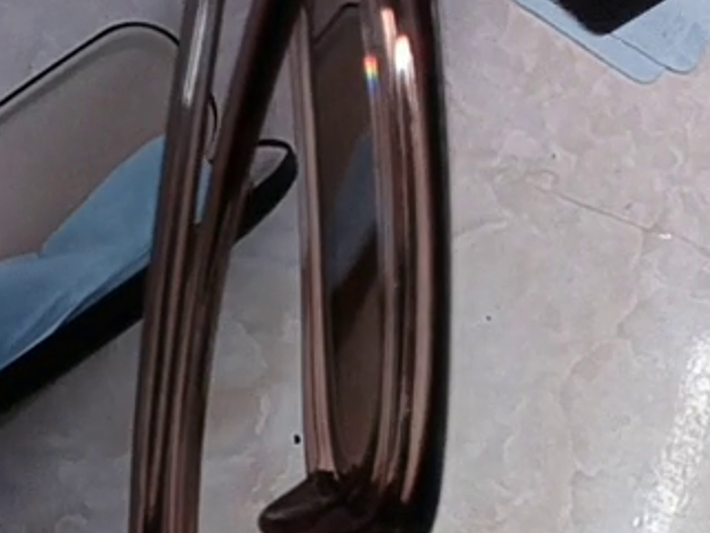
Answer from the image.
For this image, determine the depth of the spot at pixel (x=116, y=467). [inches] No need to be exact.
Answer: 10 inches
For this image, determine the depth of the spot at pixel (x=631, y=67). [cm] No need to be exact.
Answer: 32 centimetres
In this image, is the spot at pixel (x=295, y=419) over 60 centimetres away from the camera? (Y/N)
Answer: N
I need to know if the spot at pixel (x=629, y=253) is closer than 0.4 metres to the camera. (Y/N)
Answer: Y
